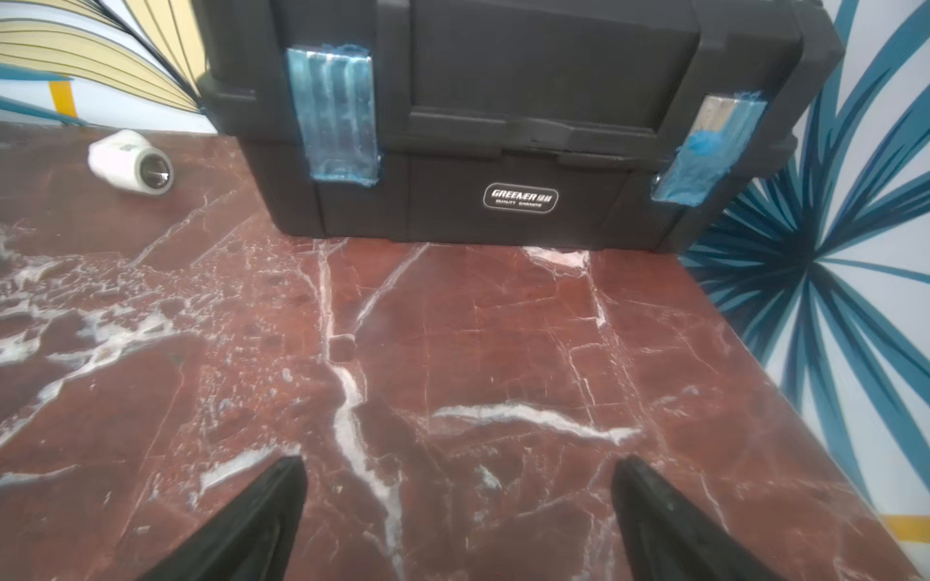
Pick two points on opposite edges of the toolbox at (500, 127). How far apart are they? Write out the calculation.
Real span ≈ 38.4 cm
Opposite edges: (216, 127), (793, 127)
Span in pixels = 793 - 216 = 577 px
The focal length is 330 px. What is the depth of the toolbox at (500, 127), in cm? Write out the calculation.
Depth = focal length × real span / span in pixels = 330 × 38.4 / 577 = 22.0 cm
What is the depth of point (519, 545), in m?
0.164
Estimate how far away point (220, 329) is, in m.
0.220
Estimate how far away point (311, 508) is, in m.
0.163
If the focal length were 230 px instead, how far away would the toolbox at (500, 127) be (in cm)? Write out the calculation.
Depth = focal length × real span / span in pixels = 230 × 38.4 / 577 = 15.3 cm
